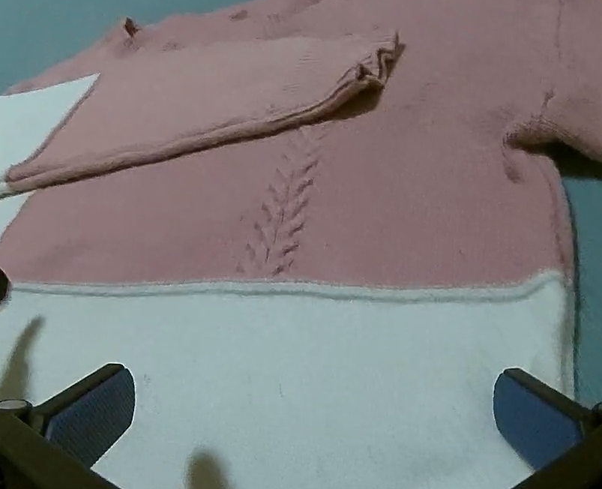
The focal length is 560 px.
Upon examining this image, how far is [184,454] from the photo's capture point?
6.65 inches

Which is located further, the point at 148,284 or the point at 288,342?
the point at 148,284

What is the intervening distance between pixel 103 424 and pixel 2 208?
25.9 centimetres

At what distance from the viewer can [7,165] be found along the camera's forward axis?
34.2cm

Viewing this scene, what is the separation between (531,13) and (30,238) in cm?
30.1

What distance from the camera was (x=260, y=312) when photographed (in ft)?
0.643

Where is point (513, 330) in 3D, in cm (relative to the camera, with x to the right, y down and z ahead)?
(6.2, 2.5, 15.4)

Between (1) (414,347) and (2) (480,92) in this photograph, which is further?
(2) (480,92)

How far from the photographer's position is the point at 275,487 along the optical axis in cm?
15.2

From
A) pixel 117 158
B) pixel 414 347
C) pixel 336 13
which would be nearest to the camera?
pixel 414 347

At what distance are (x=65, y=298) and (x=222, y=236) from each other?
8.0cm

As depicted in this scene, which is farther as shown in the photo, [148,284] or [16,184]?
[16,184]

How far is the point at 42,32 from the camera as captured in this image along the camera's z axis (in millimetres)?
596

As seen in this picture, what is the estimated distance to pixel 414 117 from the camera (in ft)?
0.789

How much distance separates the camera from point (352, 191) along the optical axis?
220 millimetres

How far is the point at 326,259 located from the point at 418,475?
8.7cm

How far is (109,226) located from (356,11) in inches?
8.08

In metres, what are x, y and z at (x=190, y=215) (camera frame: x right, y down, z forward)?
(-0.049, -0.013, 0.244)

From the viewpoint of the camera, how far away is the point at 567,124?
19.4 centimetres

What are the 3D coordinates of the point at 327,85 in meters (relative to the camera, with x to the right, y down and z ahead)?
(0.013, -0.078, 0.267)

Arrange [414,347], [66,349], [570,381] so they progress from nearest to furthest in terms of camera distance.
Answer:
[570,381] < [414,347] < [66,349]

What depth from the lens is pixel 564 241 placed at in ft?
0.552

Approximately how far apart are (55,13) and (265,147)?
0.555 metres
